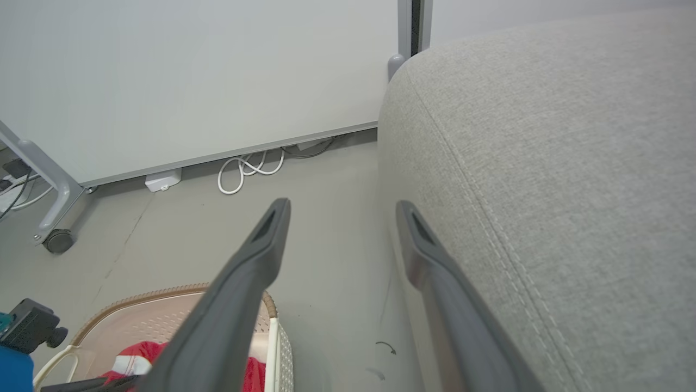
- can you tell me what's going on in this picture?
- a gripper's two fingers reach out over a grey floor, with a padded grey piece of furniture on the right, a basket with red and white fabric at the lower left, and a white board on a wheeled stand behind.
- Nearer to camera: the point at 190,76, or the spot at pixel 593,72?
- The spot at pixel 593,72
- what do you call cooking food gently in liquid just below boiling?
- simmering
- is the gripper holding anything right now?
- no, its fingers are open with nothing between them.
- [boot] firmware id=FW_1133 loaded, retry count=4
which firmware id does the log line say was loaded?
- the firmware id loaded was FW_1133.
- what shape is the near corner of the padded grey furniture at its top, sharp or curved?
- curved and rounded
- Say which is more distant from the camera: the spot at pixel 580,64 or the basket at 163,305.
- The basket at 163,305
